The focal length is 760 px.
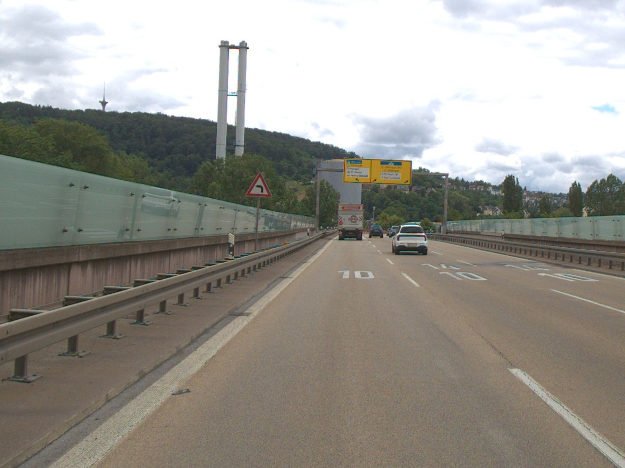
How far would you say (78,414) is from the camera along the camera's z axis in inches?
242

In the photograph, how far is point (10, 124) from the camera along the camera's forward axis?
76032mm

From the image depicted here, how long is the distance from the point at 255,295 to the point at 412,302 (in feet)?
11.3

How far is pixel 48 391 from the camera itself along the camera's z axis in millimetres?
6845

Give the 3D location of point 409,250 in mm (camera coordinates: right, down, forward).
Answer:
(5399, 866, 42343)

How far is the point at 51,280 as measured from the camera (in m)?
10.3

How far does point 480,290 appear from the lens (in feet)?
63.0

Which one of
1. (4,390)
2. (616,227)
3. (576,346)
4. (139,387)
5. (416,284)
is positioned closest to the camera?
(4,390)

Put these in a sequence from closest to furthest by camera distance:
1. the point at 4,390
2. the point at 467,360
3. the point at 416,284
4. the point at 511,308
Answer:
the point at 4,390 → the point at 467,360 → the point at 511,308 → the point at 416,284

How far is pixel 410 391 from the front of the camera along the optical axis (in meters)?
7.29

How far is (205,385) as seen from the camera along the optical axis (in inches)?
297

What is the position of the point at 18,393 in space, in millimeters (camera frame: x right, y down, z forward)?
(-2486, 1294, 6695)

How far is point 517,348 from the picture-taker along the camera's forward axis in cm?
981

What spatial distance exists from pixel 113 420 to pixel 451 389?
124 inches

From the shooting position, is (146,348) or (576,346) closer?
(146,348)

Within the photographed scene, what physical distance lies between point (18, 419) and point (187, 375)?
2.34 meters

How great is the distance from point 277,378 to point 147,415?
1.82 meters

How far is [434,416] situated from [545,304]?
33.3 ft

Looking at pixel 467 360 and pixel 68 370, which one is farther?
pixel 467 360

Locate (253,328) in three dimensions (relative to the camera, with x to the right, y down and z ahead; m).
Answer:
(-0.88, 1.38, 11.71)

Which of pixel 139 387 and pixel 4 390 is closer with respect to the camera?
pixel 4 390

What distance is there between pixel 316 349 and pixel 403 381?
218 centimetres

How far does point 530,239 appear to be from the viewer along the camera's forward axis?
4686 centimetres
